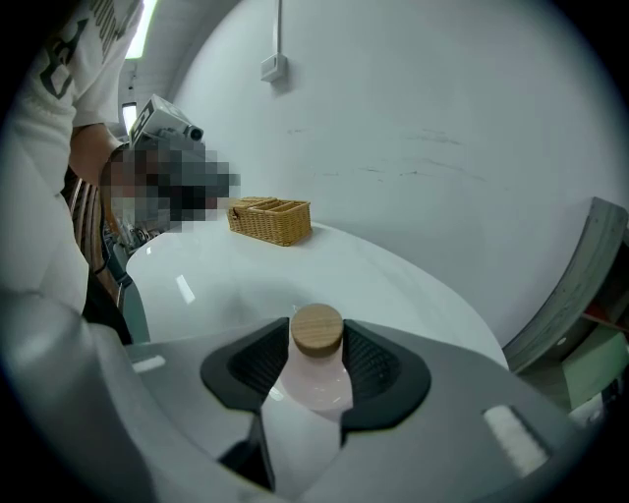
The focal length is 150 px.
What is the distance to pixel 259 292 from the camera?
0.272m

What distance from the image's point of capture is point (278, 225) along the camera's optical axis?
1.255 feet

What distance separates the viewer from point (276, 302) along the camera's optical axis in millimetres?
252

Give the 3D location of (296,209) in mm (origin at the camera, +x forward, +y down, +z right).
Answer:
(397, -107, -53)

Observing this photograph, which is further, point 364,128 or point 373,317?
point 364,128

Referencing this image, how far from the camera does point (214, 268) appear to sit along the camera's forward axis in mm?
344

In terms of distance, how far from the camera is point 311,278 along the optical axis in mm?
298

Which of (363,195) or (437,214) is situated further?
(363,195)

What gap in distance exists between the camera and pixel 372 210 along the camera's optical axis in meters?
0.425

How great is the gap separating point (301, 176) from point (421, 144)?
0.395 m

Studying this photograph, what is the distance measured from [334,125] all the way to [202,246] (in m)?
0.590

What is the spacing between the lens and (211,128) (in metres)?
0.706

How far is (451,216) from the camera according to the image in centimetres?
30.2

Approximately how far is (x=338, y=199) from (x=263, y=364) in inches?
18.80

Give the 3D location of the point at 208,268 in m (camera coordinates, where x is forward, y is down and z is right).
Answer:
(0.344, 0.053, -0.284)

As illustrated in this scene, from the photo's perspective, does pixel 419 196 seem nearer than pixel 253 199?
Yes

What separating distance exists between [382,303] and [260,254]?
31.0 centimetres

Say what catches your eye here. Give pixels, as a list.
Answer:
- small pale-pink bottle [314,382]
